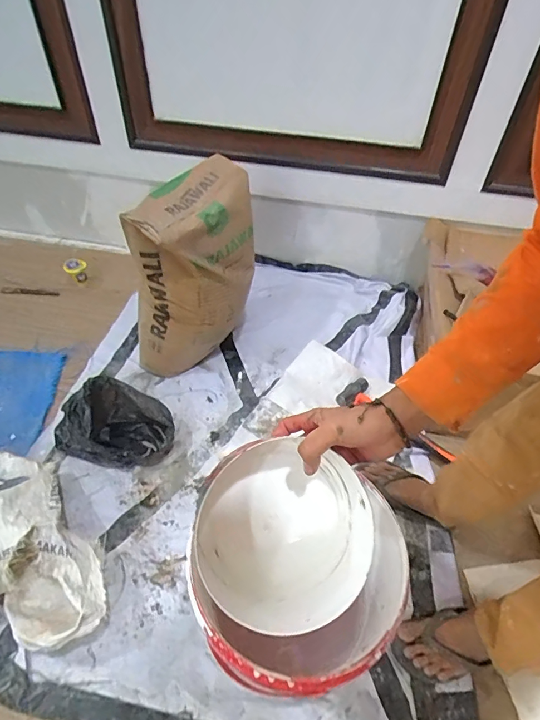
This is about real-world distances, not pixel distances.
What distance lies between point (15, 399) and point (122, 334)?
13.13 inches

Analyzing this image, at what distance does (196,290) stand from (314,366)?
419 millimetres

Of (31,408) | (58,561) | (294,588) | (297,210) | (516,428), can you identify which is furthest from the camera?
(297,210)

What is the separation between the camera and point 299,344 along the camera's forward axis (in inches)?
53.06

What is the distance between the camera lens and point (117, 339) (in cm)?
129.7

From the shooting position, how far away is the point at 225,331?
3.999ft

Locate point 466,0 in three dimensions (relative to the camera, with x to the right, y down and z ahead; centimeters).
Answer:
(44.3, -80.8, 97.0)

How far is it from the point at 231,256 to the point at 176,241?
0.636 feet

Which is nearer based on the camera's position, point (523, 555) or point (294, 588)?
point (294, 588)

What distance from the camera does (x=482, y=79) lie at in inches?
42.21

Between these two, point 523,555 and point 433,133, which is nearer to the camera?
point 523,555

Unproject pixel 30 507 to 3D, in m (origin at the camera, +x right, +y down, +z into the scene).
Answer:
(-0.449, 0.276, 0.808)

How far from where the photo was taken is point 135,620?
83.7cm

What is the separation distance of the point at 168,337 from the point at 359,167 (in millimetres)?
714

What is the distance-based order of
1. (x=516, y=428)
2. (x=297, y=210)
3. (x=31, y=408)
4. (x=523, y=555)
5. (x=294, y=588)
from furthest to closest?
(x=297, y=210), (x=31, y=408), (x=523, y=555), (x=516, y=428), (x=294, y=588)

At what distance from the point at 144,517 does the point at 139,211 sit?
26.08 inches

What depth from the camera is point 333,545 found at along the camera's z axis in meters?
0.471

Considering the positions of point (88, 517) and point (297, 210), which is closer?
point (88, 517)

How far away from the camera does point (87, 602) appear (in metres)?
0.742

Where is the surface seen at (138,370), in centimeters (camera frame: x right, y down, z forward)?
(-37.4, 3.1, 123.2)

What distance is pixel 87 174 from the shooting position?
48.65 inches

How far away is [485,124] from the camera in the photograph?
45.22 inches

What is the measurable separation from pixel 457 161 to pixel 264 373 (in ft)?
2.658
